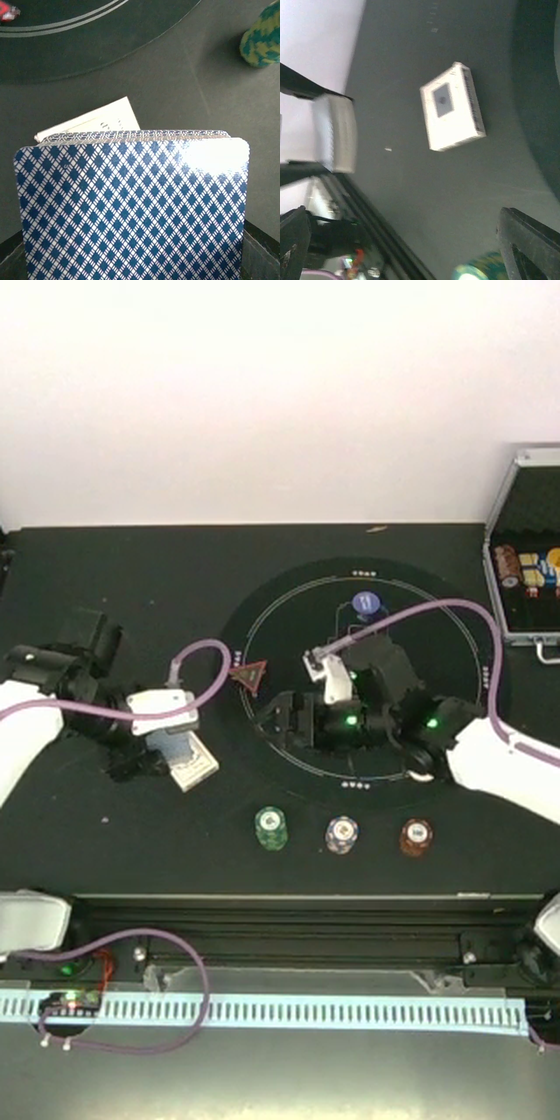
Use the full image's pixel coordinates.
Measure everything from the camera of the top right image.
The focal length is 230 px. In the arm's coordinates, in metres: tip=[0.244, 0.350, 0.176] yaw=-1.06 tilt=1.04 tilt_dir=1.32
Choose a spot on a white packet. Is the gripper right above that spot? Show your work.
White packet: at (452, 107)
Where the gripper would land: (552, 200)
Error right in the image: about -0.087 m
Error up in the image: about 0.103 m
Image right, in the arm's axes = (cos(yaw), sin(yaw)) = (cos(-1.06), sin(-1.06)) = (0.489, -0.872)
Image up, in the arm's axes = (-sin(yaw), cos(yaw)) = (0.872, 0.489)
Move = error right * image right + error up * image up = -0.087 * (0.489, -0.872) + 0.103 * (0.872, 0.489) = (0.047, 0.126) m
Goal = tip + move = (0.244, 0.350) + (0.047, 0.126) = (0.291, 0.476) m
Length of the move = sqrt(0.047^2 + 0.126^2) = 0.134 m
Lined up (within 0.02 m)? 0.134 >= 0.02, so no
